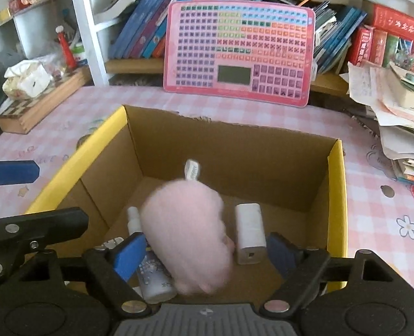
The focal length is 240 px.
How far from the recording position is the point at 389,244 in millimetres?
240

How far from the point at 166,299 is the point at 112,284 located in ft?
0.55

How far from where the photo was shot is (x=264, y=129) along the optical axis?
0.23 metres

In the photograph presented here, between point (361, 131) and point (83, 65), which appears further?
point (83, 65)

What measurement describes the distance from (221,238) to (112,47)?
0.63m

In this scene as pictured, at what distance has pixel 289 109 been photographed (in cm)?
46.3

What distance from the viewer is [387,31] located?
394 mm

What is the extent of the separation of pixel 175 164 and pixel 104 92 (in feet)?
1.31

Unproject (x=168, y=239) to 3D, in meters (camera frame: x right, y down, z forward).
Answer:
(-0.033, 0.061, 0.200)

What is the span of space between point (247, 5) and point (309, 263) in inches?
19.93

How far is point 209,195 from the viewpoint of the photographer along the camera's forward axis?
0.734 feet

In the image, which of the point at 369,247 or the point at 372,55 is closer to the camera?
the point at 369,247

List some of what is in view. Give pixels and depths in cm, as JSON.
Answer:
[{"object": "box", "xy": [337, 196], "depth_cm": 16.9}, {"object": "plush", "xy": [187, 235], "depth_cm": 19.9}, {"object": "white block", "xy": [249, 231], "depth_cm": 22.5}, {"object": "bottle", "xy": [147, 268], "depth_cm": 21.2}]

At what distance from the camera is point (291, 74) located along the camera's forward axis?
0.45 m

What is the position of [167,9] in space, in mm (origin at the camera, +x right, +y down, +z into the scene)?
(-86, -358, 459)

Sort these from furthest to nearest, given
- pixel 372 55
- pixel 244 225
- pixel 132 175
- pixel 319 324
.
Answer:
pixel 372 55 → pixel 132 175 → pixel 244 225 → pixel 319 324

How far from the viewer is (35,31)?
65.8 cm

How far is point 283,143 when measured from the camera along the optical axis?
227 millimetres
